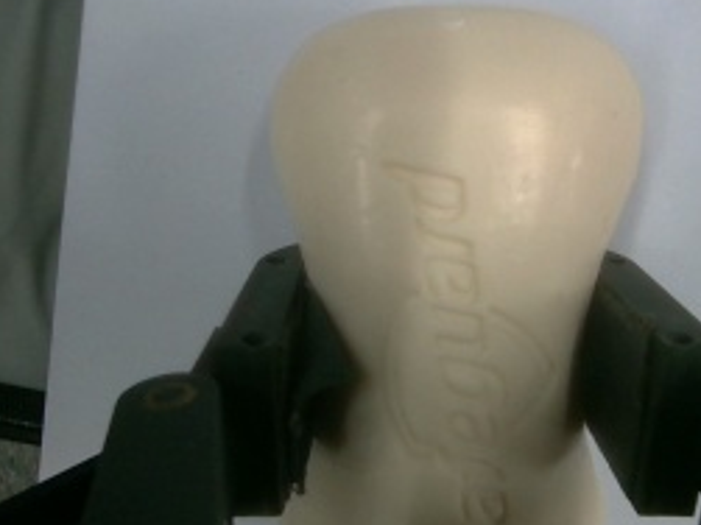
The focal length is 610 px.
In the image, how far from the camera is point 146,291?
12.7cm

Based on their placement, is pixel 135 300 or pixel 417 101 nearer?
pixel 417 101

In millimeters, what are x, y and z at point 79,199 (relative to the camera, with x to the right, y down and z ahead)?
(-54, -13, 123)

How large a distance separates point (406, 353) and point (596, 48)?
0.048 m

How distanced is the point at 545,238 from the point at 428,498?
0.125ft

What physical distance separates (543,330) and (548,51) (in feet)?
0.120

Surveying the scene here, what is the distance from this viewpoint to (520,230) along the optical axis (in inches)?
2.99

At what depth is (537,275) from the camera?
0.255ft

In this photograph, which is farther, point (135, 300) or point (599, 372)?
point (135, 300)

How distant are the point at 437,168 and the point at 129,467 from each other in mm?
47

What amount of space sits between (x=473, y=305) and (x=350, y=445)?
2.7 centimetres

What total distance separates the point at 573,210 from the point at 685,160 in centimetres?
4.6

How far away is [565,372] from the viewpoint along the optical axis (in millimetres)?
83

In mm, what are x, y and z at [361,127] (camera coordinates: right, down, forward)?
(1, -17, 76)

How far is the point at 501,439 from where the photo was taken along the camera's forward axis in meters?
0.080

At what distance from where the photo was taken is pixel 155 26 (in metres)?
0.114

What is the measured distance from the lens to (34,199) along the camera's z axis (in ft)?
0.576

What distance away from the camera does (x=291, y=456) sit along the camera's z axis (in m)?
0.078

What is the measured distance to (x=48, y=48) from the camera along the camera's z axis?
168 mm

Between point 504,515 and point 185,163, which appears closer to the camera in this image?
point 504,515

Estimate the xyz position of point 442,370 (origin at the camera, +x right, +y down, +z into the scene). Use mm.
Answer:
(12, 14, 79)
